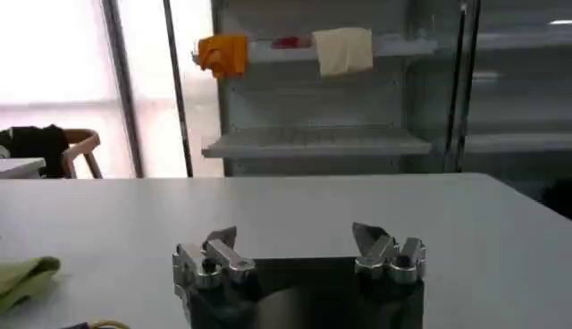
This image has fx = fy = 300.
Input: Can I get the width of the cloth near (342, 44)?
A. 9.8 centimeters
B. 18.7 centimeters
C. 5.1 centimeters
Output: B. 18.7 centimeters
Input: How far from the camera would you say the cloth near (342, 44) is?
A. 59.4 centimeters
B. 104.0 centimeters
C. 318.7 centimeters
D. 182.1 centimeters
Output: B. 104.0 centimeters
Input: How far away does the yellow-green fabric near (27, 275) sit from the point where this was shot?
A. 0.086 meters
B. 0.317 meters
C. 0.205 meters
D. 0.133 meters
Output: B. 0.317 meters
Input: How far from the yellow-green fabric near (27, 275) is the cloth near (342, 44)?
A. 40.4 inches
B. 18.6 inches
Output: A. 40.4 inches
